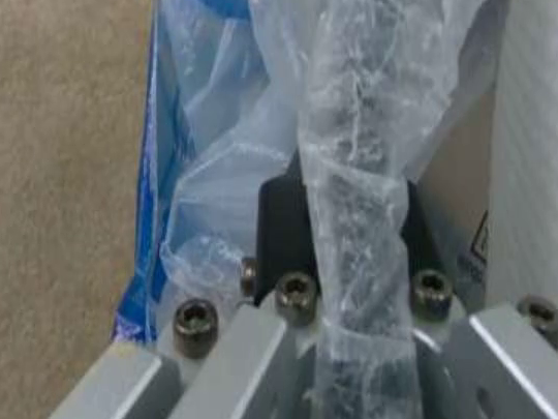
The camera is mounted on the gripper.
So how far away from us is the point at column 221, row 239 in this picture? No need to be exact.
The depth of the point at column 221, row 239 is 0.17 meters.

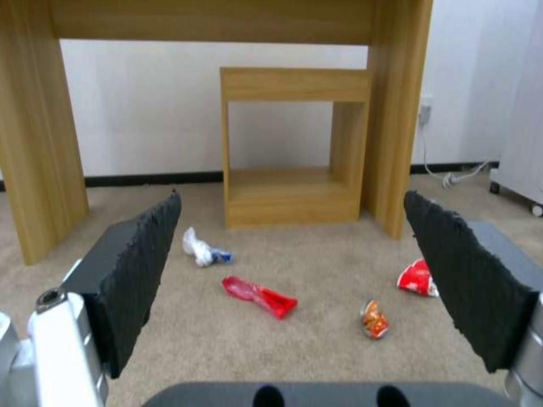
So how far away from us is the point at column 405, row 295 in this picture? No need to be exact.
The depth of the point at column 405, row 295 is 0.83 meters.

